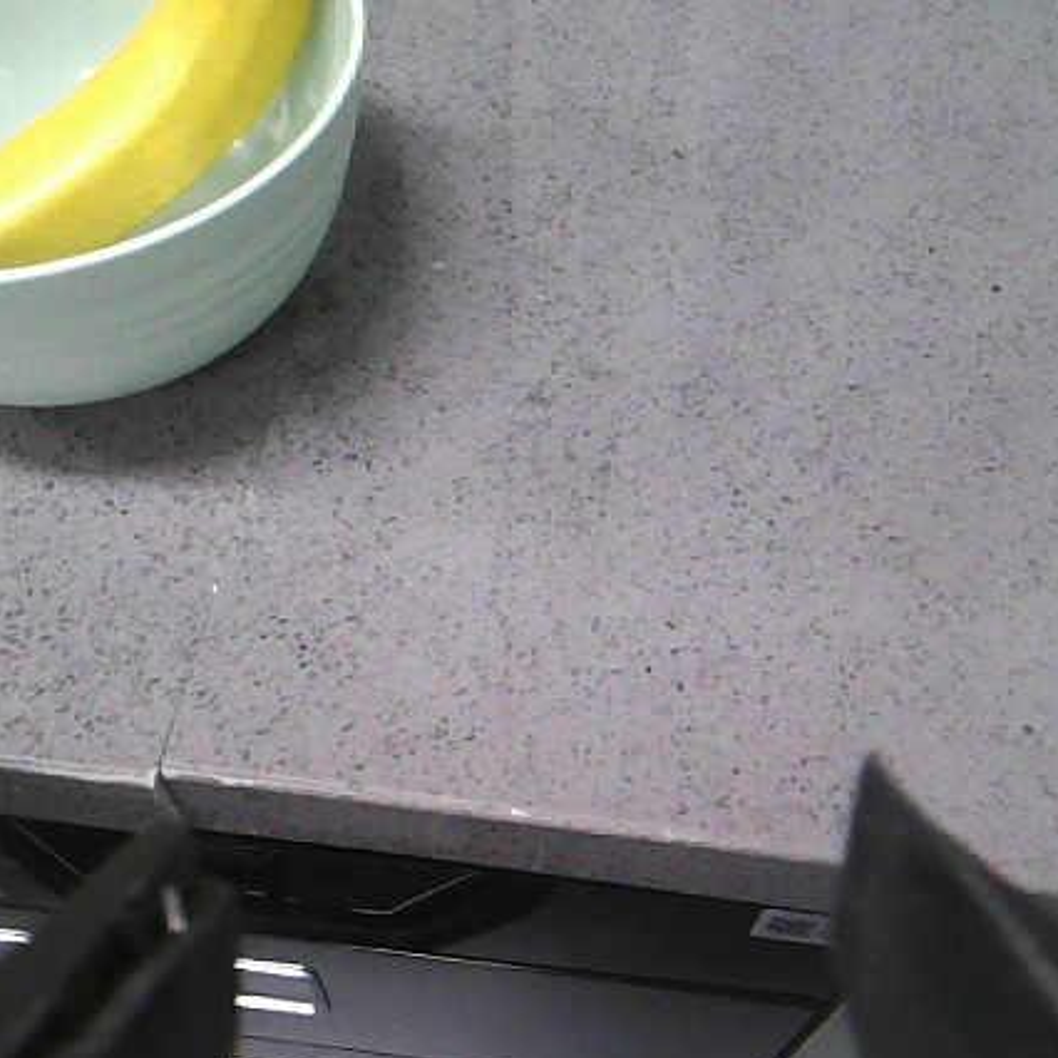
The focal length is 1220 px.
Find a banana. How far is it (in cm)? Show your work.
Pixel: (117, 137)
Opposite edges: (67, 97), (163, 207)
Span in the image = √((163 − 67)² + (207 − 97)²) = 146 px
True span ≈ 4.1 cm
Distance = focal length × true span ÷ span in the image = 1220 × 4.1 ÷ 146 = 34.3 cm
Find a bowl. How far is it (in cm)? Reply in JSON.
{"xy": [93, 309], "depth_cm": 30.1}
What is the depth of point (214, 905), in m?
0.108
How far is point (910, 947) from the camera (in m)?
0.095
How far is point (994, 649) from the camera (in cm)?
34.4
